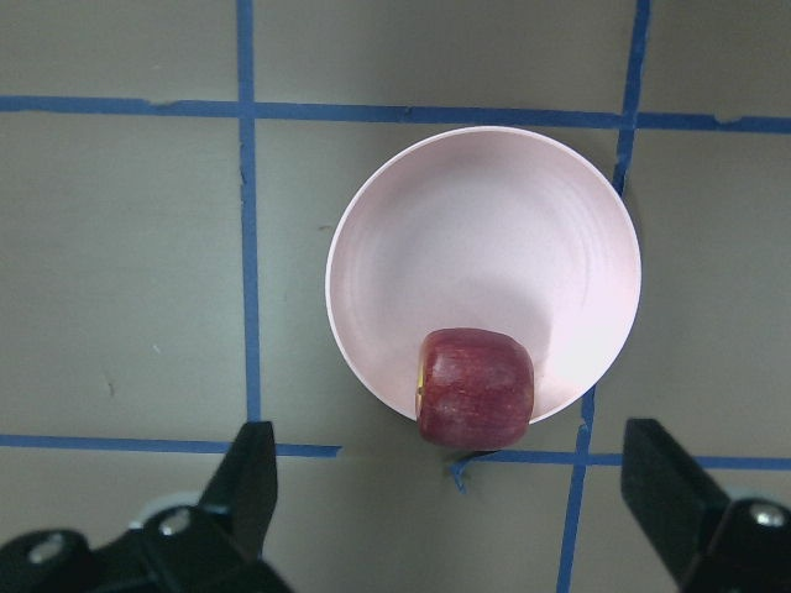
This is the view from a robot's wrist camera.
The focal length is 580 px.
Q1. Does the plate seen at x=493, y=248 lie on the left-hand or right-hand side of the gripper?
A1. right

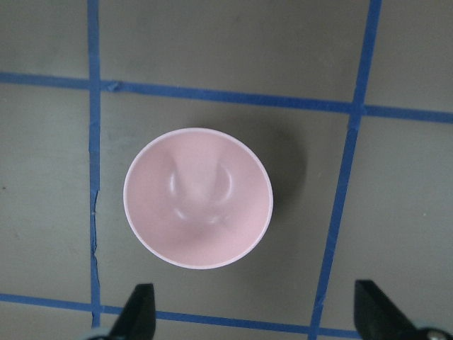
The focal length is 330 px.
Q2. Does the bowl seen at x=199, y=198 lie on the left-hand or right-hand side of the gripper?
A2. left

